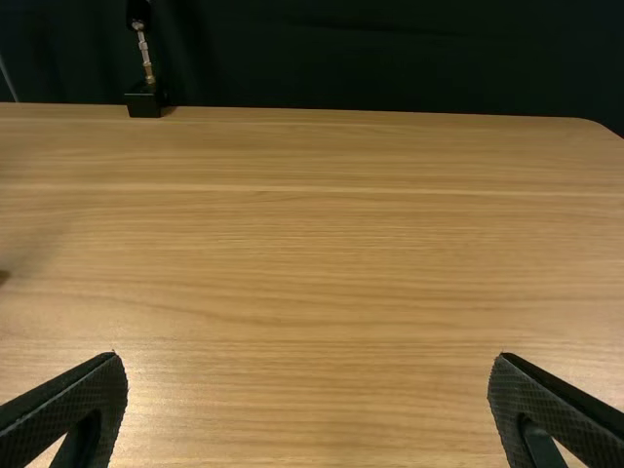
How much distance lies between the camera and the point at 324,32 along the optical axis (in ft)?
2.007

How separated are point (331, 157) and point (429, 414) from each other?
32.3cm

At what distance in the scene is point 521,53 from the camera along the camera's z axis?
2.028ft

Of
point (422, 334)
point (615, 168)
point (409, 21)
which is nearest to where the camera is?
point (422, 334)

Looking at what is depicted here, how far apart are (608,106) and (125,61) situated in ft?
2.775

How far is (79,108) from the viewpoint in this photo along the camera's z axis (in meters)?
0.569

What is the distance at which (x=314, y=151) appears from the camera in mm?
482

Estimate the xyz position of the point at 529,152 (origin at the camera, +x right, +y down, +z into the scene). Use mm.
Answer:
(299, -111, 500)

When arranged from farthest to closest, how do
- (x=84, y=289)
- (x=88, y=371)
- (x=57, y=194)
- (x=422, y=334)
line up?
(x=57, y=194)
(x=84, y=289)
(x=422, y=334)
(x=88, y=371)

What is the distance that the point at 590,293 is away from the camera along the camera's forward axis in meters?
0.305

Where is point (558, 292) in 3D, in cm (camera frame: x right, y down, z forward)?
(20.6, 4.6, 30.5)

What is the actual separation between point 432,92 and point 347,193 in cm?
37.2

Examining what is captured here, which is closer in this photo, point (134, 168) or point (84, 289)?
point (84, 289)

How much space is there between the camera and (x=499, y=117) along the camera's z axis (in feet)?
1.935

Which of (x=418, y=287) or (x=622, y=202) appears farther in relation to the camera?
(x=622, y=202)

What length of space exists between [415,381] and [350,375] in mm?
42

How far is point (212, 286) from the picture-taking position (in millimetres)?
300

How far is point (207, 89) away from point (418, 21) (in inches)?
14.59

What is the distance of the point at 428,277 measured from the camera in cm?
31.4

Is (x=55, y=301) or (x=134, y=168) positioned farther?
(x=134, y=168)

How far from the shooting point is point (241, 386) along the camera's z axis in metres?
0.236

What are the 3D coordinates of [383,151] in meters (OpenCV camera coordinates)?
(0.100, -0.108, 0.487)

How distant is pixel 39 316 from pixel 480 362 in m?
0.312
